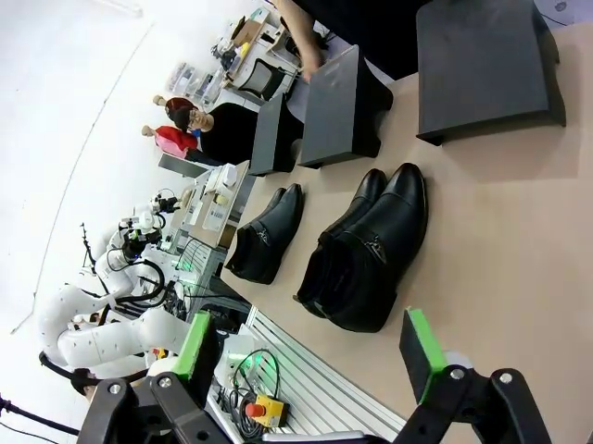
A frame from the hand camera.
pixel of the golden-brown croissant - can't see any golden-brown croissant
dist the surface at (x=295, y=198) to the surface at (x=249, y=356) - 1.8 feet
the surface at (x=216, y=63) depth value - 17.7 feet
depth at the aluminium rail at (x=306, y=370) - 2.7 feet
